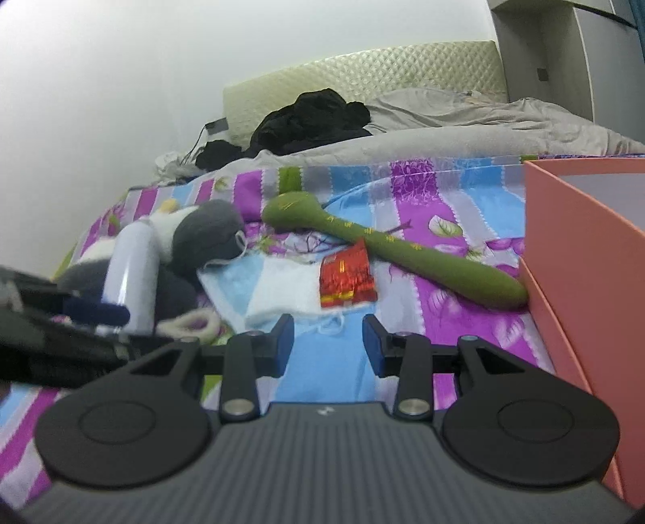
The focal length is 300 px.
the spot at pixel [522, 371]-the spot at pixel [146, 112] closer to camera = the spot at pixel [522, 371]
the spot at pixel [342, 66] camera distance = 164cm
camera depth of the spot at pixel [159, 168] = 167cm
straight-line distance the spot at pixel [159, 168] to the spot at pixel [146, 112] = 42cm
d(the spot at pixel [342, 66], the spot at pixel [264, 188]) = 148cm
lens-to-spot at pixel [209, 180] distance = 66cm
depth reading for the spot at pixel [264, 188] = 61cm
